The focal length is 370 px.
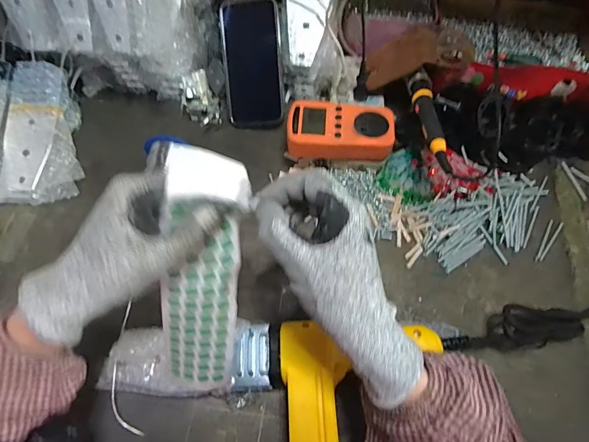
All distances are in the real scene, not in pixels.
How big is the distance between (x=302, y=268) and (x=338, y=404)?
0.651 ft

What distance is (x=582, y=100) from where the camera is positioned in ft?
1.652

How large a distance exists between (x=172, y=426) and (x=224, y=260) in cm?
18.5

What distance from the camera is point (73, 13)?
16.80 inches

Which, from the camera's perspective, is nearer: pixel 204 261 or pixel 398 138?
pixel 204 261

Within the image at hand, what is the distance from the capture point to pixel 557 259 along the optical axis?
0.437 m

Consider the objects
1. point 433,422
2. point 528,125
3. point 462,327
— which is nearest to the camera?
point 433,422

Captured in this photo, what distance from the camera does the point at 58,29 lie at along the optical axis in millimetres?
441

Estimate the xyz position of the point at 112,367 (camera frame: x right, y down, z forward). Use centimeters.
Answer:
(-17.9, 14.4, 36.4)

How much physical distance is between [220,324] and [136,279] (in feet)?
0.301

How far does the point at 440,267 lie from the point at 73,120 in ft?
1.673

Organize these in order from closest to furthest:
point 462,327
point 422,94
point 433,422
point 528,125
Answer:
1. point 433,422
2. point 462,327
3. point 422,94
4. point 528,125

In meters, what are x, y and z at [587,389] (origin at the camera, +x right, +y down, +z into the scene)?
(0.302, 0.173, 0.378)

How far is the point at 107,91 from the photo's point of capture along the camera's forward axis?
0.543 m

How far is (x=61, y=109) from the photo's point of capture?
46.8 centimetres

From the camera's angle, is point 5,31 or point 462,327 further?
point 5,31

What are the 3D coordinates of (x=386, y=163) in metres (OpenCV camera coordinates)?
(0.117, -0.074, 0.467)

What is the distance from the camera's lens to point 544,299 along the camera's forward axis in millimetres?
423

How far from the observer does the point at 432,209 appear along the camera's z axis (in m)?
0.452

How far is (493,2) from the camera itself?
53.8cm

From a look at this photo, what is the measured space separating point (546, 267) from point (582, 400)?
14.3cm

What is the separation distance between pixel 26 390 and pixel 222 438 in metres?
0.181
